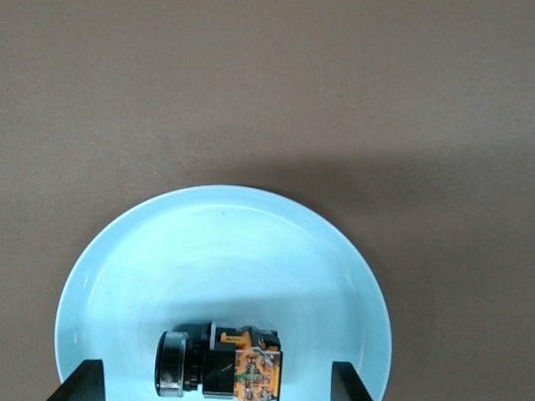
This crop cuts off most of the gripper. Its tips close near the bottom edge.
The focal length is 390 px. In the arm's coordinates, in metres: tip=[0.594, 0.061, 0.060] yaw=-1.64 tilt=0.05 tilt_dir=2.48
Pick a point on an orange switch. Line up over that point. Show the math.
Orange switch: pixel (220, 367)
Spot straight below the gripper: (224, 343)
Offset right in the image ≈ -0.002 m
Offset up in the image ≈ -0.011 m
Image right, in the arm's axes = (cos(yaw), sin(yaw)) = (cos(-1.64), sin(-1.64)) = (-0.069, -0.998)
Image up, in the arm's axes = (-sin(yaw), cos(yaw)) = (0.998, -0.069)
Move = offset right × image right + offset up × image up = -0.002 × (-0.069, -0.998) + (-0.011) × (0.998, -0.069) = (-0.011, 0.003) m
New position = tip + move = (0.594, 0.061) + (-0.011, 0.003) = (0.583, 0.064) m
Distance to move = √((-0.011)² + 0.003²) = 0.011 m
Already lined up (within 0.02 m)? 0.011 < 0.02, so yes
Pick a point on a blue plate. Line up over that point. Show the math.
Blue plate: pixel (220, 244)
Spot straight below the gripper: (224, 343)
Offset right in the image ≈ -0.003 m
Offset up in the image ≈ 0.051 m
Image right, in the arm's axes = (cos(yaw), sin(yaw)) = (cos(-1.64), sin(-1.64)) = (-0.069, -0.998)
Image up, in the arm's axes = (-sin(yaw), cos(yaw)) = (0.998, -0.069)
Move = offset right × image right + offset up × image up = -0.003 × (-0.069, -0.998) + 0.051 × (0.998, -0.069) = (0.051, -0.001) m
New position = tip + move = (0.594, 0.061) + (0.051, -0.001) = (0.645, 0.060) m
Distance to move = √(0.051² + (-0.001)²) = 0.051 m
Already lined up (within 0.02 m)? 0.051 ≥ 0.02, so no
